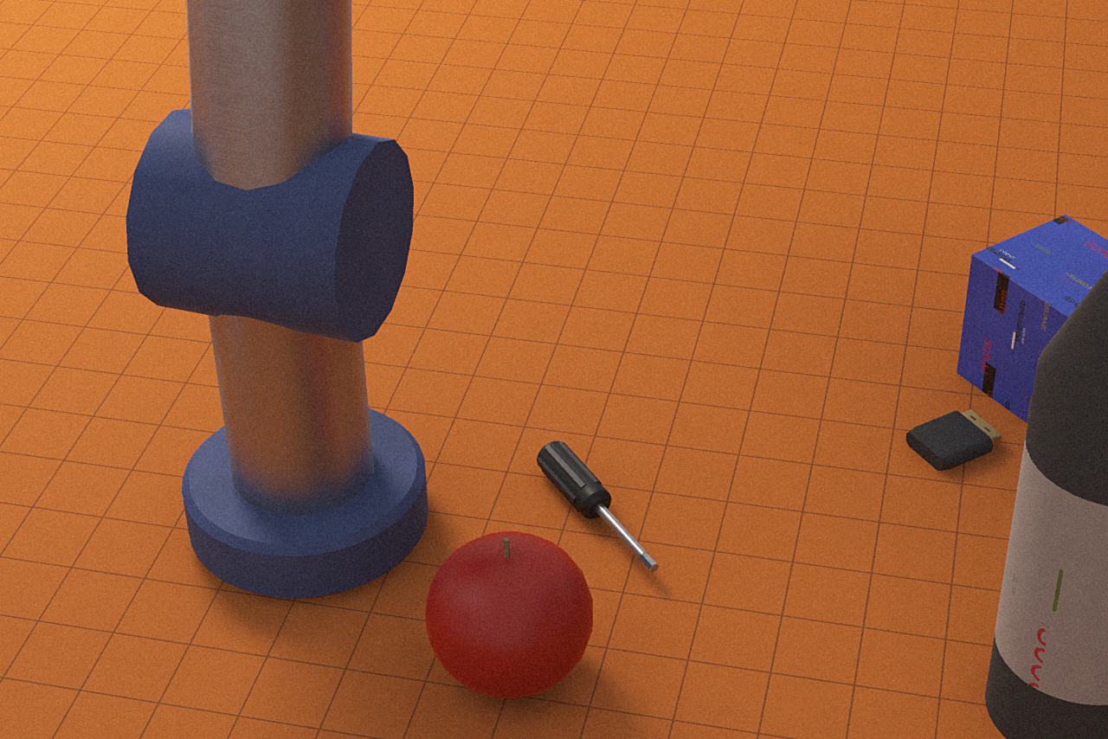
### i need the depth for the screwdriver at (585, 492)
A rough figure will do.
1010 mm

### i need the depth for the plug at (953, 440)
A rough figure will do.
1050 mm

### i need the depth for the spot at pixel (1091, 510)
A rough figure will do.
798 mm

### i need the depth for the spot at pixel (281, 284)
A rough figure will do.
872 mm

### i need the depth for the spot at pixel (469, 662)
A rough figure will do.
885 mm

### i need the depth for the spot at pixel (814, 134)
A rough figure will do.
1326 mm

